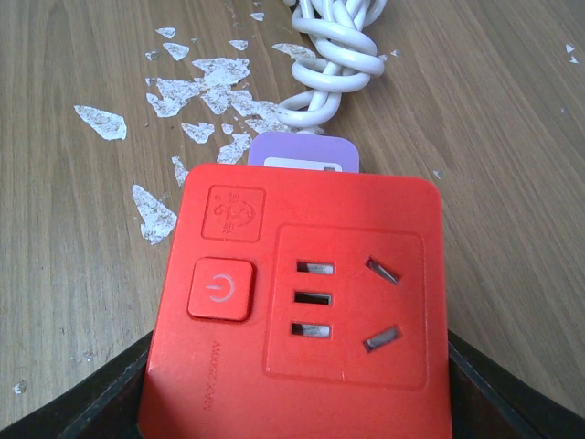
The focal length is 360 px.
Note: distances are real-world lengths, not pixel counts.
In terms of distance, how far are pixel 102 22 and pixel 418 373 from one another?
0.864 feet

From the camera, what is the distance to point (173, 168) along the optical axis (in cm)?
18.7

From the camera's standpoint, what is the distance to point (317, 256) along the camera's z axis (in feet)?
0.249

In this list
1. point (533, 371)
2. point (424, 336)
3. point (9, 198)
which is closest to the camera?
point (424, 336)

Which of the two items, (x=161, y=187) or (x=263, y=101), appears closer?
(x=161, y=187)

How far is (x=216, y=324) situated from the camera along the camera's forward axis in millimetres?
72

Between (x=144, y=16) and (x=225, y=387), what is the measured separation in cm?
24.2

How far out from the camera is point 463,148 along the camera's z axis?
197 mm

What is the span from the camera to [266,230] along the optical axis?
3.08 inches

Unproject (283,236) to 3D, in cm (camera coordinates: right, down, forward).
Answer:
(-0.2, 0.3, 7.8)

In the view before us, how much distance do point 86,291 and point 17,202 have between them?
0.062m

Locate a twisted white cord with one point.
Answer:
(333, 47)

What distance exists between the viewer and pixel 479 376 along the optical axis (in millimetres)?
65

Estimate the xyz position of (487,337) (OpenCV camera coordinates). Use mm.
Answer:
(87, 53, 160)

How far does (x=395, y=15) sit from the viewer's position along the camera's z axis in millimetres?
235

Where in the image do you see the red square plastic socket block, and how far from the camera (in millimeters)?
(303,293), 74 millimeters

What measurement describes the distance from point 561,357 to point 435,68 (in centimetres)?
16.9

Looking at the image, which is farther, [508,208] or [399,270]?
[508,208]

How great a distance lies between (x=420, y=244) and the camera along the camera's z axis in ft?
0.251
